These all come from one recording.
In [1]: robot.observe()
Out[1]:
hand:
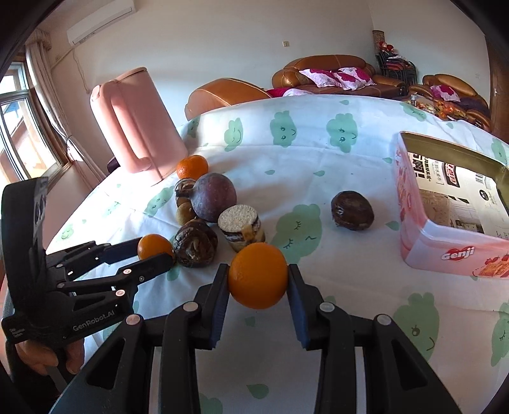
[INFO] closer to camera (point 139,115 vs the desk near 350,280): The desk near 350,280.
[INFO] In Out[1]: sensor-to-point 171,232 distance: 8 inches.
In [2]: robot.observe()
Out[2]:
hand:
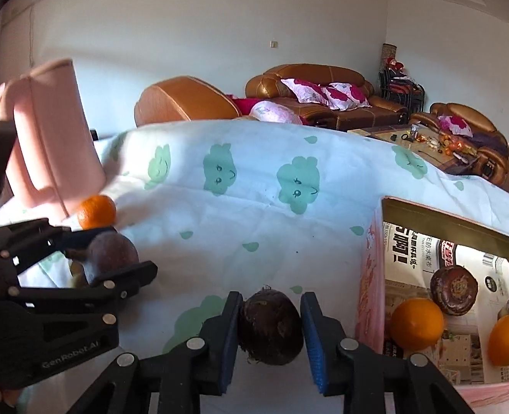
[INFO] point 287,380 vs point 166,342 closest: Point 287,380.
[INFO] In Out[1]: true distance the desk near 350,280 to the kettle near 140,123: 14 inches.
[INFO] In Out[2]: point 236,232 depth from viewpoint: 8 inches.
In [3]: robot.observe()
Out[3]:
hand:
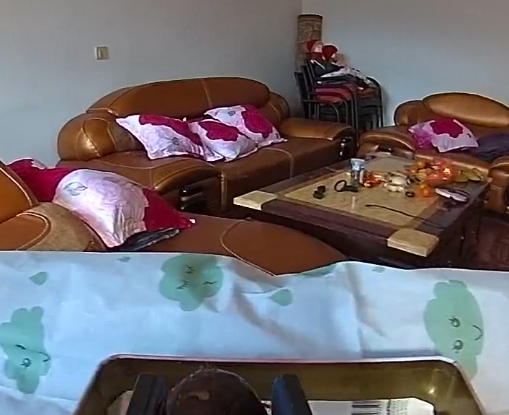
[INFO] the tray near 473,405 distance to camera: 7 inches.
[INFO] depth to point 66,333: 10 inches.
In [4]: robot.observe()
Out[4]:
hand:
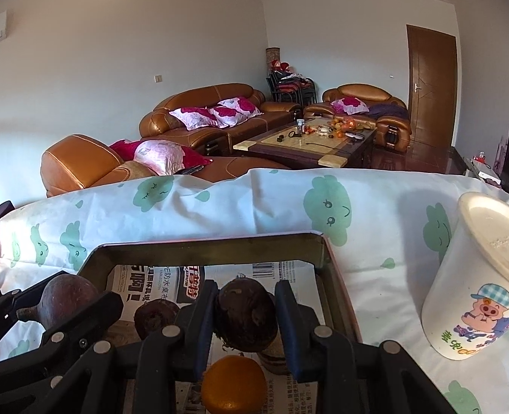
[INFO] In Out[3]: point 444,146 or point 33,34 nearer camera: Point 33,34.
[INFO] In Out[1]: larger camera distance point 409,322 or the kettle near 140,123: The kettle near 140,123.
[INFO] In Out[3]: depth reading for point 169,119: 101 inches.
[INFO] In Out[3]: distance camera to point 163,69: 124 inches.
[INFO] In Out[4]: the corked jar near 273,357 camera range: 4 inches.
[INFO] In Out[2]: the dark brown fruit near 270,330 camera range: 4 inches.
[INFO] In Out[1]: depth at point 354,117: 9 inches.
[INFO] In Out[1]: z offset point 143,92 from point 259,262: 5 inches.
